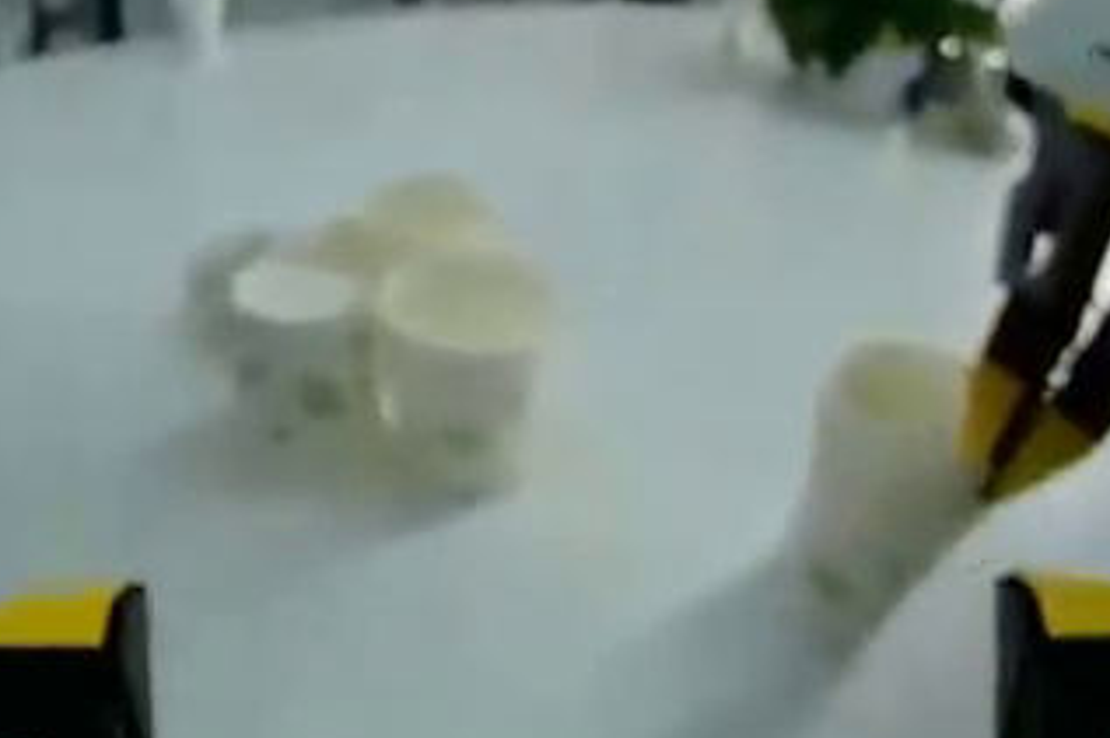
Measure longest side of the white paper cup at 463,320. Answer in centimetres. Reply in plain English. Answer: Around 9.8 centimetres, longest side.
I'd like to know the width of the white paper cup at 463,320. Answer in centimetres. Reply in plain English. Answer: roughly 6.2 centimetres
Find the distance between the white paper cup at 463,320 and the camera. Answer in centimetres. Reply in plain English. Answer: The white paper cup at 463,320 sits about 28.0 centimetres away.
